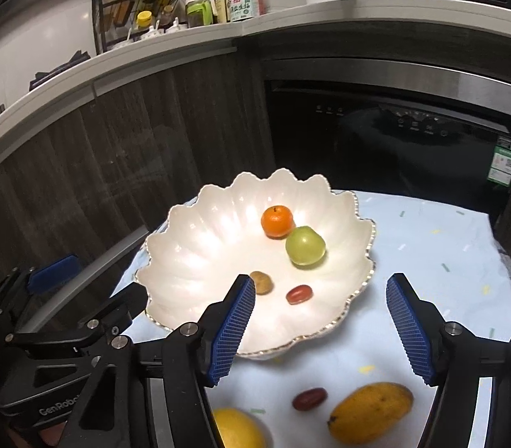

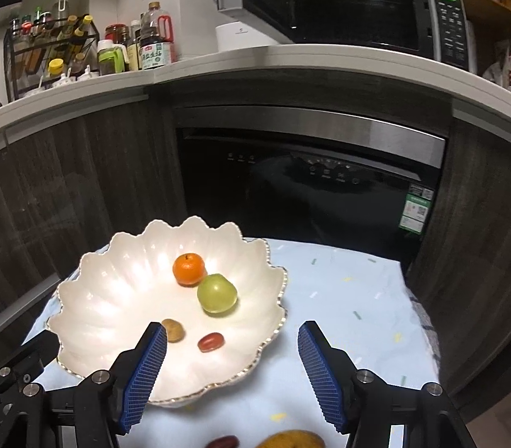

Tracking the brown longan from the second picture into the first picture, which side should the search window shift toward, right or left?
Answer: right
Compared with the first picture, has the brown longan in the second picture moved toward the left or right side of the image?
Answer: left
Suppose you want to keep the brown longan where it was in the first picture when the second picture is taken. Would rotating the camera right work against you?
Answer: yes
